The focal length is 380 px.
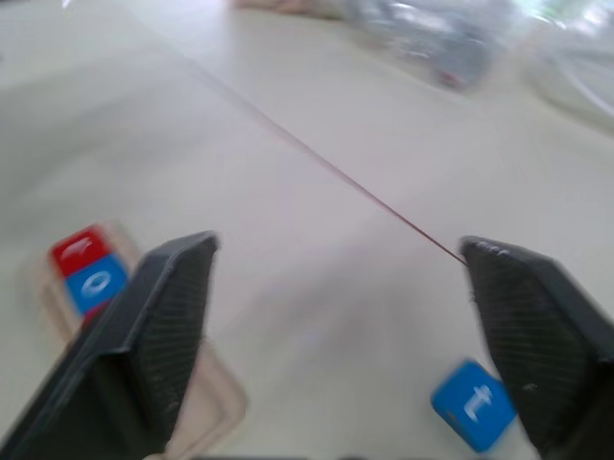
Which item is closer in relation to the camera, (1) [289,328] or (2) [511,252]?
(2) [511,252]

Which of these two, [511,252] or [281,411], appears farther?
[281,411]

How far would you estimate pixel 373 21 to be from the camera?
39.1 centimetres

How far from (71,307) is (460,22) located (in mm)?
397

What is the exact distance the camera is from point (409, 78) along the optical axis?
36.3cm

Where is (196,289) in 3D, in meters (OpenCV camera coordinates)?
(-0.024, 0.014, 0.086)

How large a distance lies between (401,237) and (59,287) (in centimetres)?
20.9

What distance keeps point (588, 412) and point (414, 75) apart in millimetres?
361

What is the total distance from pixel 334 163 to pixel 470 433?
0.194 m

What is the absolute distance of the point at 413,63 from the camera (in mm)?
380

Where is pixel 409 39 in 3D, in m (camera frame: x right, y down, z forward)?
(0.108, -0.192, 0.378)

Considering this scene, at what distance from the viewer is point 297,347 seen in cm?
19.5

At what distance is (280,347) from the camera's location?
195 mm

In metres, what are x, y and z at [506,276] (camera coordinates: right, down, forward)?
(0.044, 0.010, 0.081)

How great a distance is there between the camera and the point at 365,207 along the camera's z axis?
257mm

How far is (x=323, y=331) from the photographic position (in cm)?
20.0

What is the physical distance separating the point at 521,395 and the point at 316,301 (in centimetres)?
14.3

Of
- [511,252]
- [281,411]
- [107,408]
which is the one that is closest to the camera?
[107,408]

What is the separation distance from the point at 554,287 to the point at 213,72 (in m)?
0.383

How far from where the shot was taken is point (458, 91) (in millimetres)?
346

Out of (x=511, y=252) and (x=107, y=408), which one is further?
(x=511, y=252)

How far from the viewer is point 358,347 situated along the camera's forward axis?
0.632 ft

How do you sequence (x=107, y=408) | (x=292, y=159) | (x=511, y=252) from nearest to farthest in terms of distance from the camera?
(x=107, y=408) < (x=511, y=252) < (x=292, y=159)
